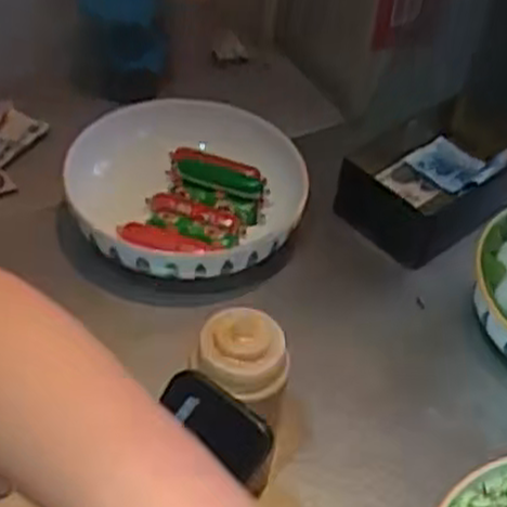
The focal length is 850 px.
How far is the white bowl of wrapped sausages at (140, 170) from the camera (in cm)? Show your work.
Opposite edges: (62, 185), (308, 185)
True size ~ 22.8 cm
Size in pixels = 308 - 62 = 246 px
Distance = focal length * true size / size in pixels = 850 * 22.8 / 246 = 78.8 cm
